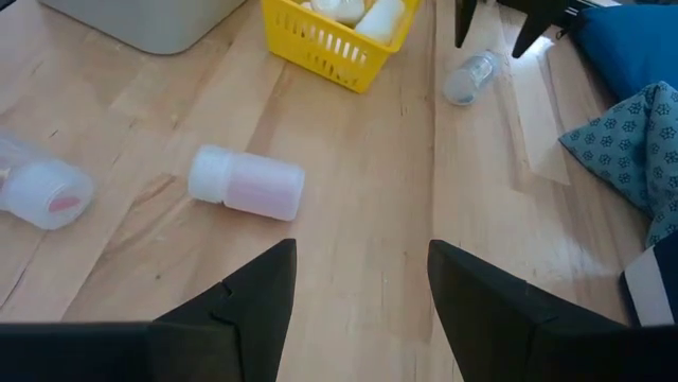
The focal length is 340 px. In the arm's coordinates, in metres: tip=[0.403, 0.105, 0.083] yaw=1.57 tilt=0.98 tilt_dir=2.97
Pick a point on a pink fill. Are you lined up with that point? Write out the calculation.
Pink fill: at (247, 183)
Where the gripper would land if it went straight down: (311, 323)
Gap right in the image ≈ -0.045 m
Gap up in the image ≈ 0.065 m
Image right, in the arm's axes = (cos(yaw), sin(yaw)) = (cos(1.57), sin(1.57)) = (0.001, 1.000)
Image up, in the arm's axes = (-sin(yaw), cos(yaw)) = (-1.000, 0.001)
Move = gap right · image right + gap up · image up = -0.045 · (0.001, 1.000) + 0.065 · (-1.000, 0.001) = (-0.065, -0.045) m
Goal = tip + move = (0.403, 0.105) + (-0.065, -0.045) = (0.338, 0.060) m
Distance to move = √((-0.065)² + (-0.045)²) = 0.079 m
Lined up (within 0.02 m)? 0.079 ≥ 0.02, so no
